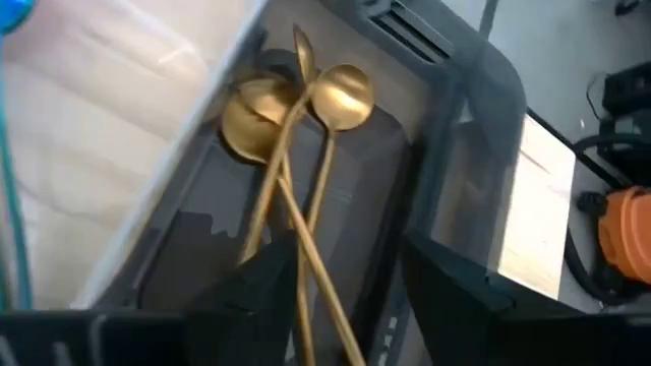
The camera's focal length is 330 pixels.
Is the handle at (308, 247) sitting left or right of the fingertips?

Left.

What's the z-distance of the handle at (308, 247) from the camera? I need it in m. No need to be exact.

0.16 m.

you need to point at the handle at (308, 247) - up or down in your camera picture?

Down.

